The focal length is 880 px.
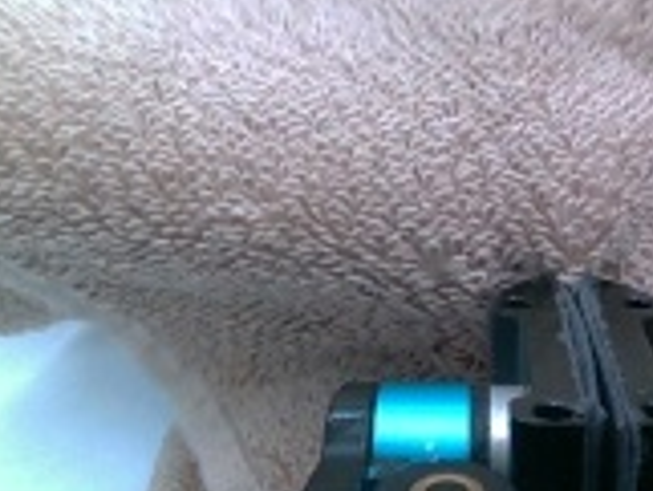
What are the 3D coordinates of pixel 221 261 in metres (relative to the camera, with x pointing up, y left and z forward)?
(-0.002, 0.011, 0.104)

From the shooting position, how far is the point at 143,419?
0.162m

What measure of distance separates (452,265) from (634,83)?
4.1cm

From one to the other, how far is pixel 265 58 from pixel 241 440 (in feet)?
0.177

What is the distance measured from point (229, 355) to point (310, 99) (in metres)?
0.037

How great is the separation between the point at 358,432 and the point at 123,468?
0.084 meters

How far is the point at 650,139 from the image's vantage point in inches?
4.69

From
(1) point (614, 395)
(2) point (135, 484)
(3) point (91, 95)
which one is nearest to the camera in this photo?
(1) point (614, 395)

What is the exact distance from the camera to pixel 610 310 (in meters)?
0.096

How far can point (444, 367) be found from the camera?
0.392ft

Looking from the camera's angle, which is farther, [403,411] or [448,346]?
[448,346]

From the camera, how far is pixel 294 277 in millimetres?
106

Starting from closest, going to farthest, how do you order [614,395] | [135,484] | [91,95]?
[614,395] < [91,95] < [135,484]

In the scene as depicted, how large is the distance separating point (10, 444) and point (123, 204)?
0.082m

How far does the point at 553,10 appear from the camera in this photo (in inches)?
4.92

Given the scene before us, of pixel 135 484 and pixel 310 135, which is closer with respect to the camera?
pixel 310 135

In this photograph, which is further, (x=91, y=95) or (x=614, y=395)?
(x=91, y=95)

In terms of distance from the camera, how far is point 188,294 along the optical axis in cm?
10.9

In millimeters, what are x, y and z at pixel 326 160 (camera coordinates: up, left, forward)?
(10, 0, 104)

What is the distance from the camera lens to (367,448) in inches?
3.30

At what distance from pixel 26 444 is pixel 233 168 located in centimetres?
8.8

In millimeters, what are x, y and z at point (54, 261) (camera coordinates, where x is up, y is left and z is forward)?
(-2, 29, 104)

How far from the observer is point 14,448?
0.164 meters
